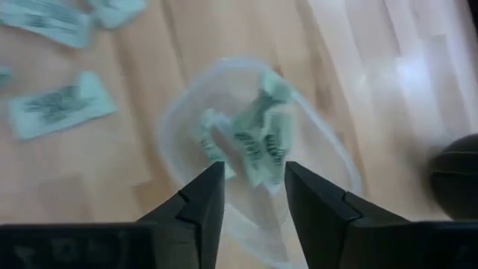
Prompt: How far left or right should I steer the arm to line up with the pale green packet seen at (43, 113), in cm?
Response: Around 13.9 cm to the left.

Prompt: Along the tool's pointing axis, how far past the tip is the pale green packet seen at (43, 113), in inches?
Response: 2.3 in ahead.

